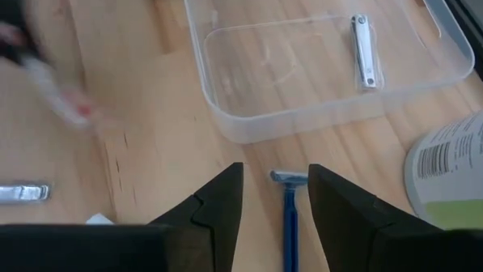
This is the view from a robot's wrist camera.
The canister at (x=469, y=167) is located 13.6 centimeters from the end effector's fingertips.
The razor at (x=289, y=211) is located 11.6 centimeters from the end effector's fingertips.
The nail clipper at (x=362, y=50) is located 20.8 centimeters from the end effector's fingertips.
